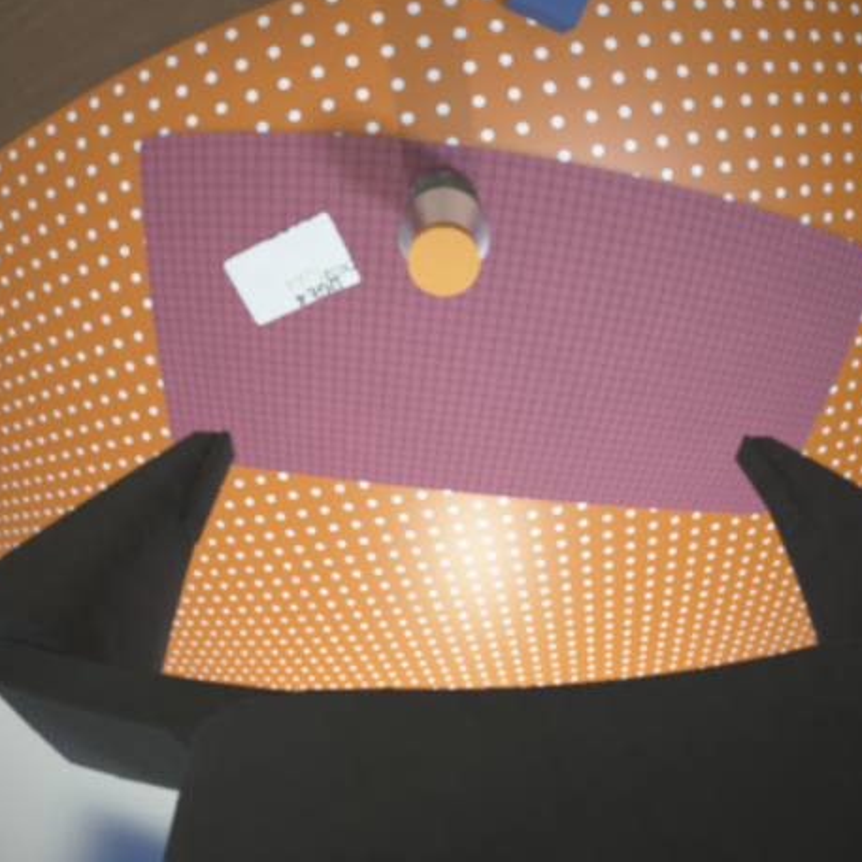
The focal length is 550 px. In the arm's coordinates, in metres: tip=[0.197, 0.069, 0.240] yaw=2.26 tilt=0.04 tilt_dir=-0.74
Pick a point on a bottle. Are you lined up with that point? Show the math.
Bottle: at (444, 242)
Spot straight below the gripper: (468, 225)
Error right in the picture ≈ -0.011 m
Error up in the picture ≈ -0.002 m
Picture right, in the arm's axes = (cos(yaw), sin(yaw)) = (cos(2.26), sin(2.26)) = (-0.636, 0.772)
Picture up, in the arm's axes = (-sin(yaw), cos(yaw)) = (-0.772, -0.636)
Move = error right × picture right + error up × picture up = -0.011 × (-0.636, 0.772) + (-0.002) × (-0.772, -0.636) = (0.009, -0.007) m
New position = tip + move = (0.197, 0.069) + (0.009, -0.007) = (0.206, 0.062) m
Distance to move = √(0.009² + (-0.007)²) = 0.011 m
Lined up (within 0.02 m)? 0.011 < 0.02, so yes
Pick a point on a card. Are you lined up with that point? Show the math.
Card: at (293, 268)
Spot straight below the gripper: (468, 225)
Error right in the picture ≈ -0.114 m
Error up in the picture ≈ -0.060 m
Picture right, in the arm's axes = (cos(yaw), sin(yaw)) = (cos(2.26), sin(2.26)) = (-0.636, 0.772)
Picture up, in the arm's axes = (-sin(yaw), cos(yaw)) = (-0.772, -0.636)
Move = error right × picture right + error up × picture up = -0.114 × (-0.636, 0.772) + (-0.060) × (-0.772, -0.636) = (0.119, -0.050) m
New position = tip + move = (0.197, 0.069) + (0.119, -0.050) = (0.316, 0.019) m
Distance to move = √(0.119² + (-0.050)²) = 0.129 m
Lined up (within 0.02 m)? 0.129 ≥ 0.02, so no
